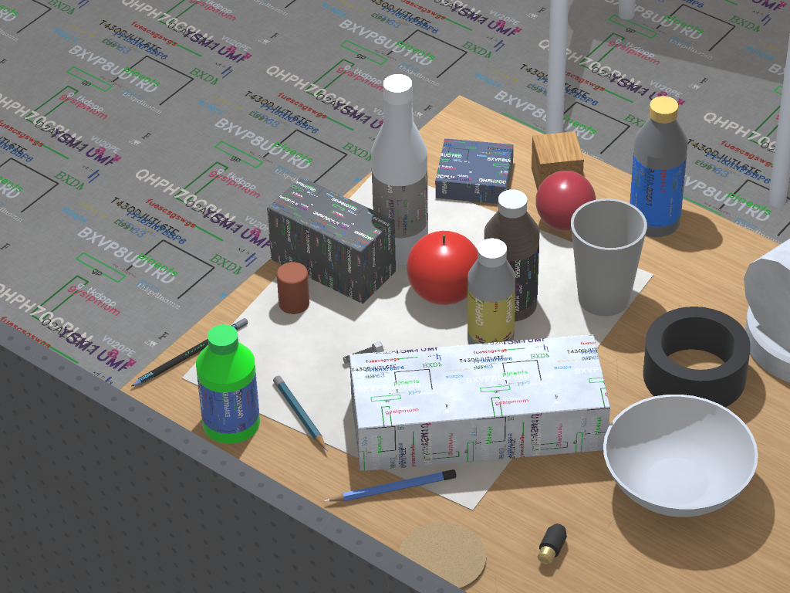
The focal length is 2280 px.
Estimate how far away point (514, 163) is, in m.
2.631
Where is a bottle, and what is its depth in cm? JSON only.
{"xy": [227, 387], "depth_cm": 226.8}
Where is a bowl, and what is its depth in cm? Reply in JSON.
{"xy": [680, 455], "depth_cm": 229.9}
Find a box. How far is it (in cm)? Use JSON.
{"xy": [474, 171], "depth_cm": 257.9}
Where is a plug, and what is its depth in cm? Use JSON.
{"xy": [551, 543], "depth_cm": 220.0}
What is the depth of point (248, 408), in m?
2.303
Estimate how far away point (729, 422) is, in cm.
228.2
